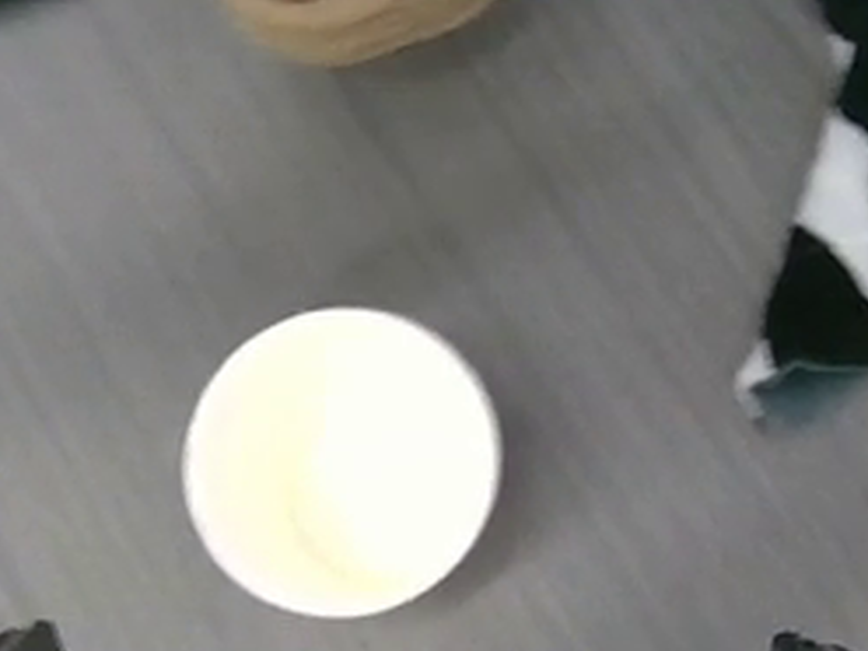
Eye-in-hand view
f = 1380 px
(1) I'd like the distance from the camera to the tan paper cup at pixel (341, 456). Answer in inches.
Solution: 18.8 inches.
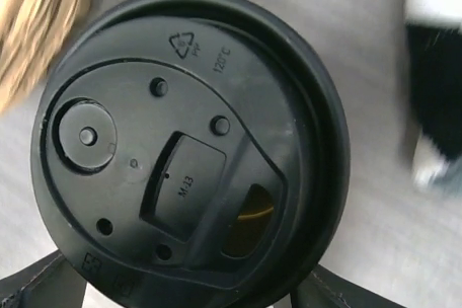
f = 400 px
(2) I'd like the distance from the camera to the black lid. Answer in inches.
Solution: 3.6 inches.
